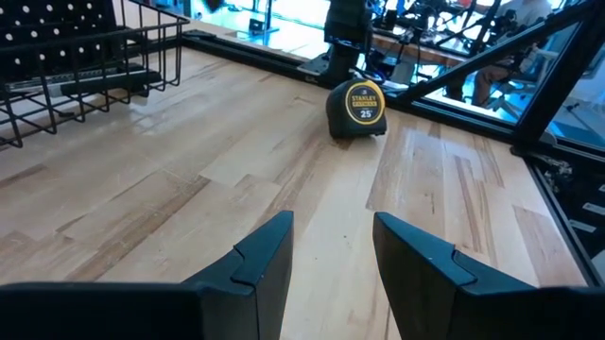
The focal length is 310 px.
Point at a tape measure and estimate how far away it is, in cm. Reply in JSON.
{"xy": [355, 103], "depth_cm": 42.6}
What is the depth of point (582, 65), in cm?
46.9
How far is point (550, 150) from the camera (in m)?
0.54
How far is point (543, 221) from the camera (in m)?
0.38
